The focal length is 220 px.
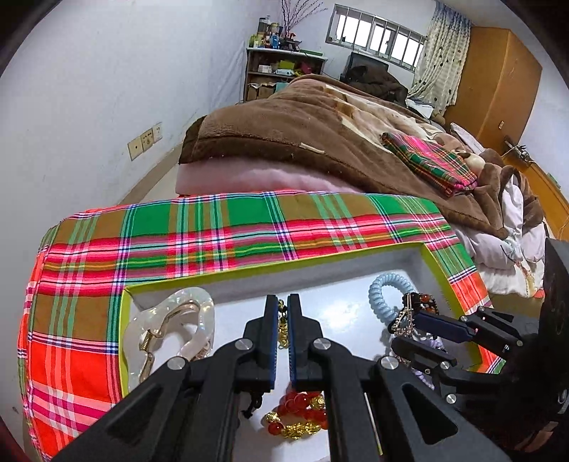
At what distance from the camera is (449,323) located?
0.130 meters

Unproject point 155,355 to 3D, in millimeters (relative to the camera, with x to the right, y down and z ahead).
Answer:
(-92, 82, 127)

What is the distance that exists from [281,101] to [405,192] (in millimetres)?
338

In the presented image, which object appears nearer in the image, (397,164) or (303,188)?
(303,188)

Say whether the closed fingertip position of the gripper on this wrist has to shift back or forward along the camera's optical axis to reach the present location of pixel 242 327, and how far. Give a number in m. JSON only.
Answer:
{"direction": "forward", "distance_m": 0.024}

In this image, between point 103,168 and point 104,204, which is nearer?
point 103,168

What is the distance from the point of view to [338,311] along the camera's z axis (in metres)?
0.173

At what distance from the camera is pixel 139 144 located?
0.779 m

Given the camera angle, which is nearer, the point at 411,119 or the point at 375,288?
the point at 375,288

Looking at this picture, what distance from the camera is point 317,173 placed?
1.052 feet

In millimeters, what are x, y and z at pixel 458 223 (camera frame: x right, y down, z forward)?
(406, -49, 376)

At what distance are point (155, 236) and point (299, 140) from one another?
0.260 metres

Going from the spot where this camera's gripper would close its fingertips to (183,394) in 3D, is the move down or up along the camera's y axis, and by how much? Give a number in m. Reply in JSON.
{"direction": "down", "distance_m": 0.017}

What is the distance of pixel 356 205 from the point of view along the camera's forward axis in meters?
0.265

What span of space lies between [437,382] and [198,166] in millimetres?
388

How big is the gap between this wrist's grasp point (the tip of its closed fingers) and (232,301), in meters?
0.052

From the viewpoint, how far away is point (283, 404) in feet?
0.373

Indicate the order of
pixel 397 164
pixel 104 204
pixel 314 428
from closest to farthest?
pixel 314 428, pixel 397 164, pixel 104 204

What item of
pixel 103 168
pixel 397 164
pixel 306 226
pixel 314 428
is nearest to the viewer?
pixel 314 428

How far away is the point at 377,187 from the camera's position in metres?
0.344

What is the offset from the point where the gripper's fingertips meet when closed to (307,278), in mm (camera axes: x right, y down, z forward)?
(22, -6, 48)

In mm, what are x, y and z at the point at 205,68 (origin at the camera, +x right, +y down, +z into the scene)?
(-489, -1133, 1006)

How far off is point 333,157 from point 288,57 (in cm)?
201.8

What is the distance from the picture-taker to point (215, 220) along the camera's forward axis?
0.219 m

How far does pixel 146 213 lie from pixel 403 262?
0.934ft

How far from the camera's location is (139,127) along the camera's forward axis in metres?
0.737

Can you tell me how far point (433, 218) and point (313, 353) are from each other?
321 millimetres
